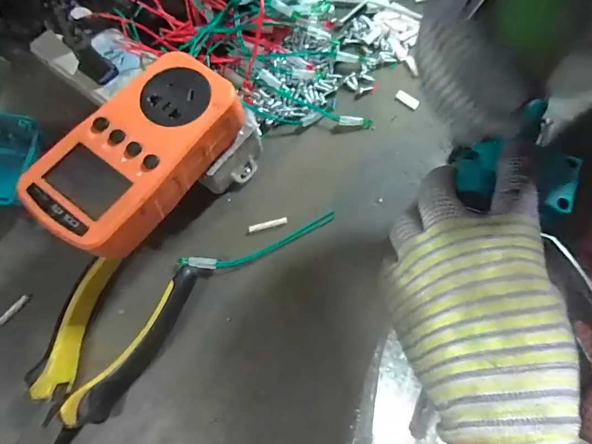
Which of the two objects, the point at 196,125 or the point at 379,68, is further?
the point at 379,68

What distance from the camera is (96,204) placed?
207 mm

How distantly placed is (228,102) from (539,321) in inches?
7.91

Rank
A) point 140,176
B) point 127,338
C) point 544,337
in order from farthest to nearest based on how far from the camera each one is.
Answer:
point 127,338, point 140,176, point 544,337

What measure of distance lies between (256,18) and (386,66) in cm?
11.3

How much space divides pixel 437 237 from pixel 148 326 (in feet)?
0.569

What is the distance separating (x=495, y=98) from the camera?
0.471 ft

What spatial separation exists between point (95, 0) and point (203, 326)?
27.6 centimetres

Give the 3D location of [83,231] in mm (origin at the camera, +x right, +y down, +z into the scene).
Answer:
(-109, 5, 202)

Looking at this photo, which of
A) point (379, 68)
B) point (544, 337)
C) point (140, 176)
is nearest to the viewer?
point (544, 337)

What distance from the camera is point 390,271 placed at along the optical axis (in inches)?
8.30

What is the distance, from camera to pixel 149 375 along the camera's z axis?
0.781 ft

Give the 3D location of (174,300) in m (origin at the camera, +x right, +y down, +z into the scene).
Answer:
(-0.079, 0.052, 0.251)

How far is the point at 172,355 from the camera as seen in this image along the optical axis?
24.2 centimetres

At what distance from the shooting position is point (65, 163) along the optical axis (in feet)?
0.714

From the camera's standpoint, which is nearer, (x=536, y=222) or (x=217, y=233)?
(x=536, y=222)

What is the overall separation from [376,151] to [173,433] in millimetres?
232

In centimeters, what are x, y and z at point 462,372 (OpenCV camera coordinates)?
(7.9, 7.1, 16.6)

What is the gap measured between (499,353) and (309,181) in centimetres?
17.1

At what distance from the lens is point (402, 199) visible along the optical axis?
263 millimetres

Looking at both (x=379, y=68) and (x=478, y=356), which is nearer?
(x=478, y=356)

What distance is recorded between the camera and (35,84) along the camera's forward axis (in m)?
0.308

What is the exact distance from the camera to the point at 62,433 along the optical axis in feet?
0.714
